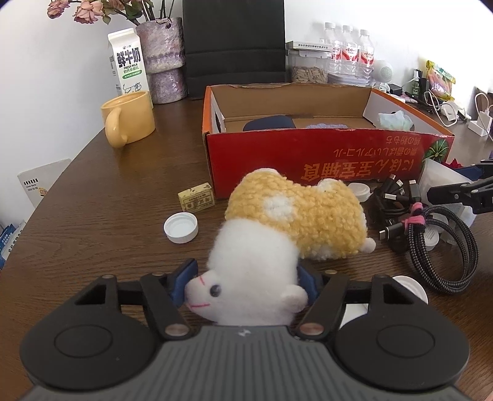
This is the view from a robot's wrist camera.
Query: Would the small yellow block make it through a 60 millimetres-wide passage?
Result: Yes
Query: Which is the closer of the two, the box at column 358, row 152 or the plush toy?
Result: plush toy
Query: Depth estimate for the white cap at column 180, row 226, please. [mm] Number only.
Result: 194
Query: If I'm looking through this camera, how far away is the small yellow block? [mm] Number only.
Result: 211
